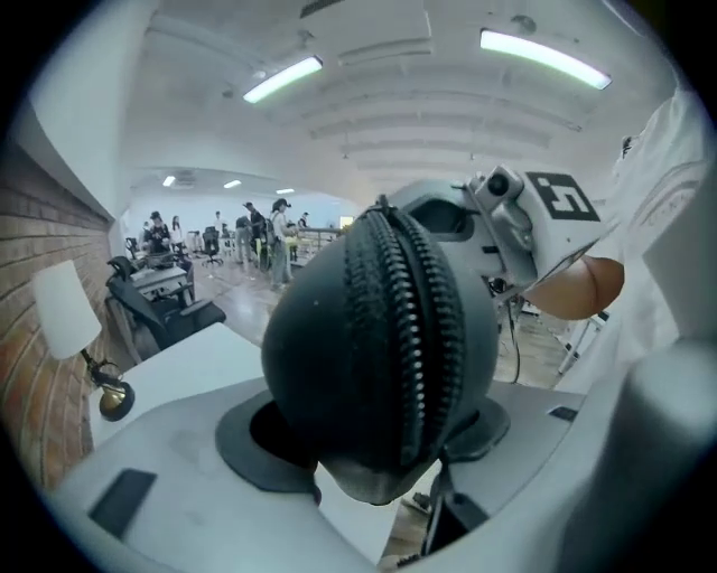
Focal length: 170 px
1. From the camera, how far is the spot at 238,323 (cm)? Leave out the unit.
181.6
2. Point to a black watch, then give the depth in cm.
not in frame
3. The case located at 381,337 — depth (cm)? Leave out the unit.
7.2
